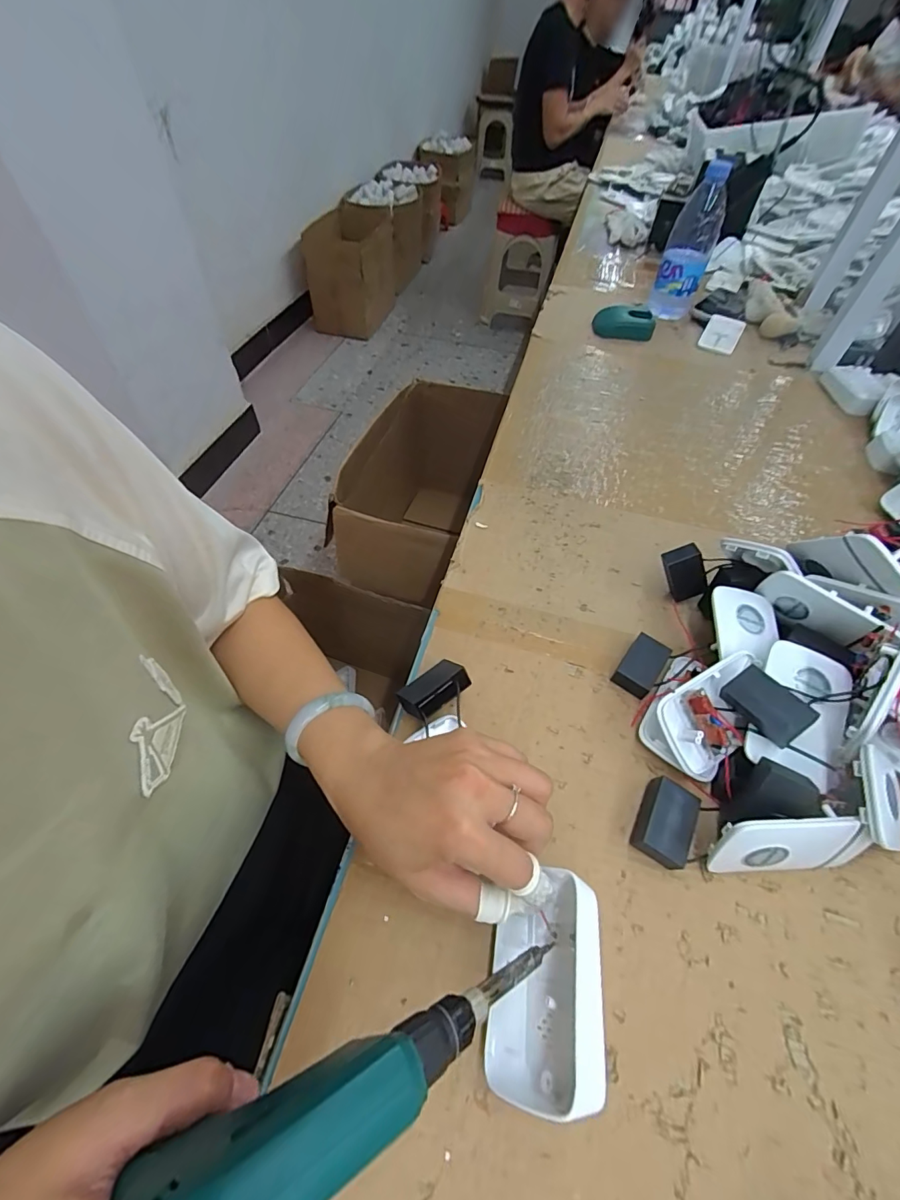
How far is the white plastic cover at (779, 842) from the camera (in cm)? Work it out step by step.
Opposite edges: (711, 849), (872, 841)
Real span ~ 9.9 cm
Span in pixels = sqrt((872 - 711)**2 + (849 - 841)**2) = 161 px
Focal length ~ 460 px
Distance = focal length * real span / span in pixels = 460 * 9.9 / 161 = 28.3 cm
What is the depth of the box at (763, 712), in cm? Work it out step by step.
Opposite edges: (731, 679), (803, 733)
Real span ~ 6.0 cm
Span in pixels = sqrt((803 - 731)**2 + (733 - 679)**2) = 90 px
Distance = focal length * real span / span in pixels = 460 * 6.0 / 90 = 30.7 cm
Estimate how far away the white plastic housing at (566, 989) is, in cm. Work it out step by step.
Opposite edges: (547, 867), (556, 1123)
Real span ~ 13.4 cm
Span in pixels = sqrt((556 - 547)**2 + (1123 - 867)**2) = 256 px
Distance = focal length * real span / span in pixels = 460 * 13.4 / 256 = 24.1 cm
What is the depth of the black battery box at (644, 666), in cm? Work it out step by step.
Opposite edges: (658, 641), (626, 692)
Real span ~ 4.9 cm
Span in pixels = sqrt((658 - 626)**2 + (692 - 641)**2) = 60 px
Distance = focal length * real span / span in pixels = 460 * 4.9 / 60 = 37.6 cm
